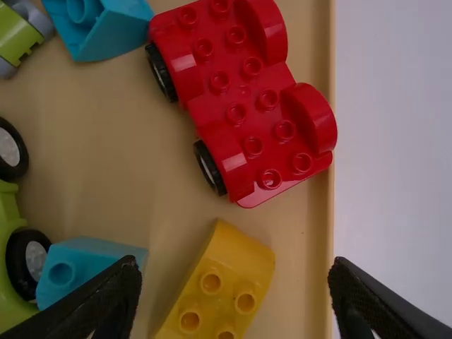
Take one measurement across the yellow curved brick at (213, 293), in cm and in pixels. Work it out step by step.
Real size ≈ 3.3 cm
Edges: (186, 278), (254, 317)
Size in the image = √((254 − 186)² + (317 − 278)²) = 78 px
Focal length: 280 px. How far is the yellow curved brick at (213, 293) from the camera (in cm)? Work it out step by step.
Distance = focal length × real size ÷ size in the image = 280 × 3.3 ÷ 78 = 11.8 cm
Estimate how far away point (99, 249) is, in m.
0.11
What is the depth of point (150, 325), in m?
0.13
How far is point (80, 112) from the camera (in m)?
0.13
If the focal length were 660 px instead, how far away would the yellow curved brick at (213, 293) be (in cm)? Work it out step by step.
Distance = focal length × real size ÷ size in the image = 660 × 3.3 ÷ 78 = 27.9 cm
